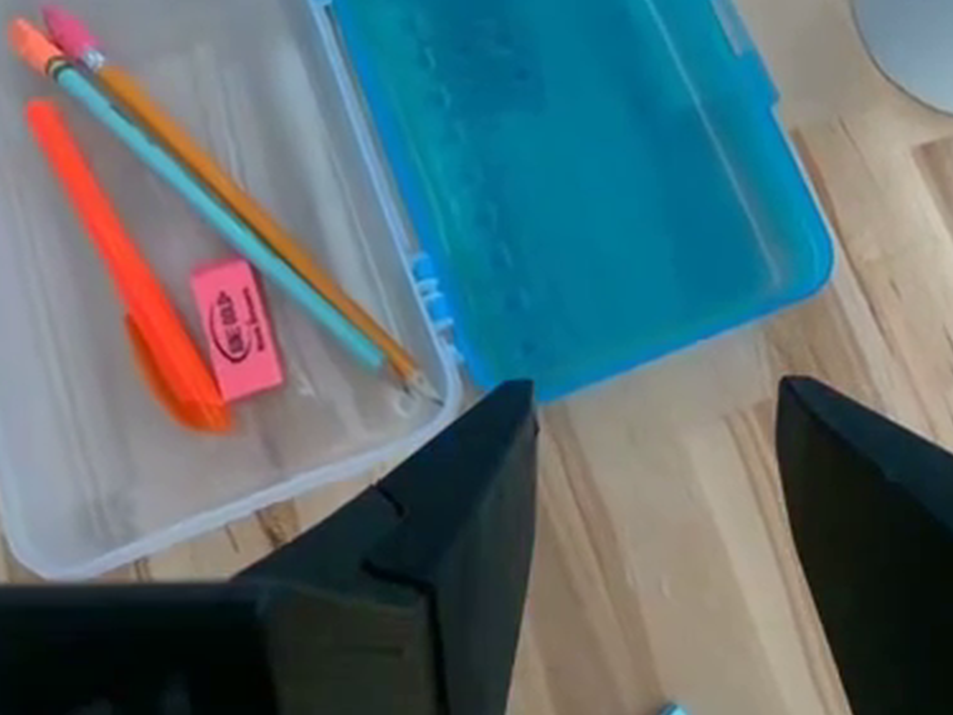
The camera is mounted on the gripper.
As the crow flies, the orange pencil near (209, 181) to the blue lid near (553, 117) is 0.128 metres.
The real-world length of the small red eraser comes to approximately 0.048 metres.
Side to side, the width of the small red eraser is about 0.020 metres.
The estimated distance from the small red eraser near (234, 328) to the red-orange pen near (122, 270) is 0.043 metres.
